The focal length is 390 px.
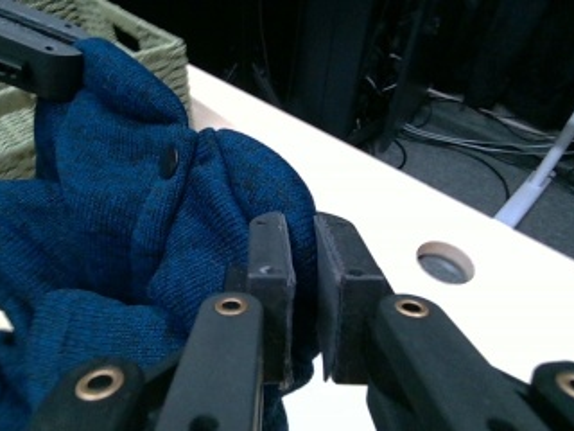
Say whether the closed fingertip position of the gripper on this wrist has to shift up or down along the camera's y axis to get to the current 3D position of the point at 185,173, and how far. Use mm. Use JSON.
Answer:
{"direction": "up", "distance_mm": 22}

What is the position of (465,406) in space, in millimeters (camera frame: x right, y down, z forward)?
(21, 22, 47)

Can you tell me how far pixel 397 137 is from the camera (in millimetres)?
1768

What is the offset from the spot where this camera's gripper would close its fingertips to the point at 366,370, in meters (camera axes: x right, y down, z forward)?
(0.015, 0.024, -0.036)

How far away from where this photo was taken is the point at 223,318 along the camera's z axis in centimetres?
6.2

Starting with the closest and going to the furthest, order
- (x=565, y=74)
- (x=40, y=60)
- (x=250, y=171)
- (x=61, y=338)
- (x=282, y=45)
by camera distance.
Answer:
(x=61, y=338) → (x=250, y=171) → (x=40, y=60) → (x=282, y=45) → (x=565, y=74)

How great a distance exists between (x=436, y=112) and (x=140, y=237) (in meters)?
2.013

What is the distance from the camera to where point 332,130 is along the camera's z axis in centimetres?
149.0

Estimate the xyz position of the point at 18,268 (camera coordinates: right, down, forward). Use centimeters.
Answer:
(-9.2, 1.8, 12.7)

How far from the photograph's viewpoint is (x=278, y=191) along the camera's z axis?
11.0cm

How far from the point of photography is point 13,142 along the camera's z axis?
42.4cm

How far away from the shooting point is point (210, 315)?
0.207 feet

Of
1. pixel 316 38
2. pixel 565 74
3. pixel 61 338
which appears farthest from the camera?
pixel 565 74

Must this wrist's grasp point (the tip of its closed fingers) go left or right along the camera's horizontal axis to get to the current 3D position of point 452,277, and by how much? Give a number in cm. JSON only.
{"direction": "right", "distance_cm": 14.0}

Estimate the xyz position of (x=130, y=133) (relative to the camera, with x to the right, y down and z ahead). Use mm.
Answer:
(-61, -32, 148)

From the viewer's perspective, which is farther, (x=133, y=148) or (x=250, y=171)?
(x=133, y=148)

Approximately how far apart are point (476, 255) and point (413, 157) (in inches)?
54.47

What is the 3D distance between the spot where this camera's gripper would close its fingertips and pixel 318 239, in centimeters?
1.7

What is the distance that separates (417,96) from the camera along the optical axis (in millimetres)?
1633

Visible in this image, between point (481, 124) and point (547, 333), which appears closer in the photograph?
point (547, 333)

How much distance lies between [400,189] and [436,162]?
133.5 cm

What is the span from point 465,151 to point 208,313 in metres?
1.840

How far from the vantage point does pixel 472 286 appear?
333mm

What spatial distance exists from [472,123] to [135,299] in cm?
200.0

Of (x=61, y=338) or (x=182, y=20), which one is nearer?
(x=61, y=338)

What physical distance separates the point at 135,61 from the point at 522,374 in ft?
1.018

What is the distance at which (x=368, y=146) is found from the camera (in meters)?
1.646
